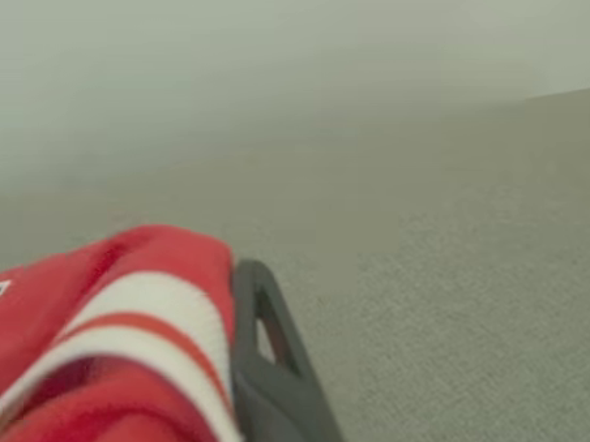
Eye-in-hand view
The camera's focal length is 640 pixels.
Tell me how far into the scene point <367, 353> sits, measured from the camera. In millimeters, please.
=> 312mm.
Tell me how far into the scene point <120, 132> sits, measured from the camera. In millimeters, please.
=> 629mm.
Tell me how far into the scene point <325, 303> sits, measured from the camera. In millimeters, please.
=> 330mm.
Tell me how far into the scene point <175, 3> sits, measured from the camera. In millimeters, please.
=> 565mm.
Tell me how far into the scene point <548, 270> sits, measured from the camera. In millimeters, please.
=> 387mm.
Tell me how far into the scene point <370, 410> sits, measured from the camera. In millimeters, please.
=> 290mm.
